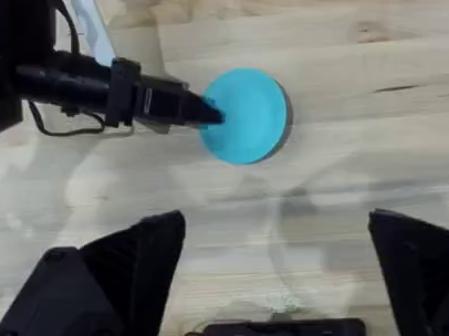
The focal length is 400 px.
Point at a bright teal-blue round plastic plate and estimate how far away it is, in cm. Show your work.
Location: (246, 94)
Opposite edges: (240, 164), (249, 68)
Span in pixels = √((249 − 240)² + (164 − 68)²) = 96 px
Actual span ≈ 11.4 cm
Distance = focal length × actual span / span in pixels = 400 × 11.4 / 96 = 47.5 cm
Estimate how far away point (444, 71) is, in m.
0.480
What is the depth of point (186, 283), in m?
0.512
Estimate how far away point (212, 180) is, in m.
0.506
